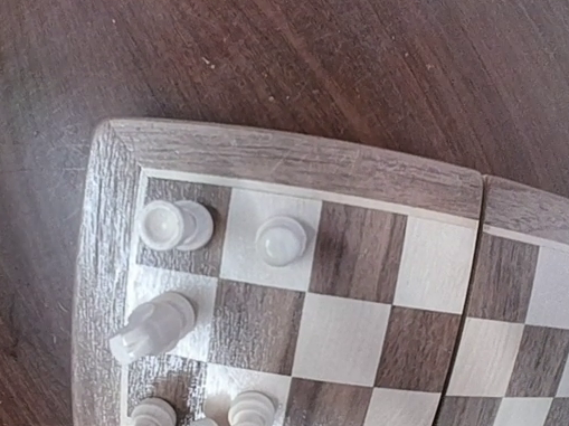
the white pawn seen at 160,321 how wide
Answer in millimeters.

16

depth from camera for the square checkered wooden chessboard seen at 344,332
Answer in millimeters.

126

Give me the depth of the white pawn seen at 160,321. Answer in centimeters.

10.1

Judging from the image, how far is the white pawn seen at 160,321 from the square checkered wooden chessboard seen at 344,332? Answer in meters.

0.061

